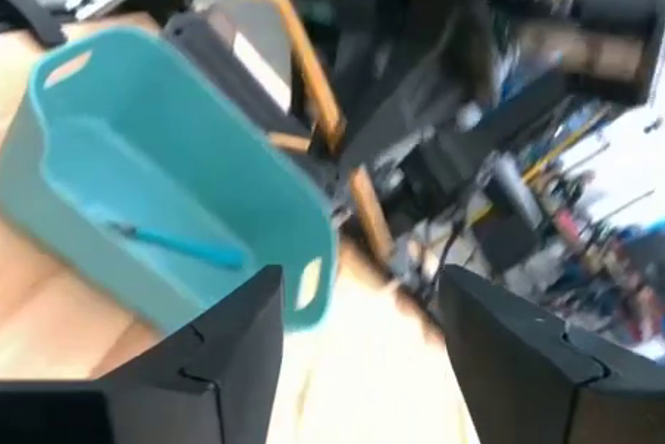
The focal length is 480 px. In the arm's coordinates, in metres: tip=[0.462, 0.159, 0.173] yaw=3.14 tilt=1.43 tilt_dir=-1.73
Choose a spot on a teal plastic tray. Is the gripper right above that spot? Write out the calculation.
Teal plastic tray: pixel (132, 147)
Going straight down, the gripper lands: below the image
Gap right in the image: about -0.041 m
Gap up in the image: about 0.243 m
Image right, in the arm's axes = (cos(yaw), sin(yaw)) = (cos(3.14), sin(3.14)) = (-1.000, 0.002)
Image up, in the arm's axes = (-sin(yaw), cos(yaw)) = (-0.002, -1.000)
Move = gap right * image right + gap up * image up = -0.041 * (-1.000, 0.002) + 0.243 * (-0.002, -1.000) = (0.041, -0.243) m
Target = tip + move = (0.462, 0.159) + (0.041, -0.243) = (0.503, -0.084) m
Distance to move = sqrt(0.041^2 + (-0.243)^2) = 0.246 m
Lined up (within 0.02 m)? 0.246 >= 0.02, so no
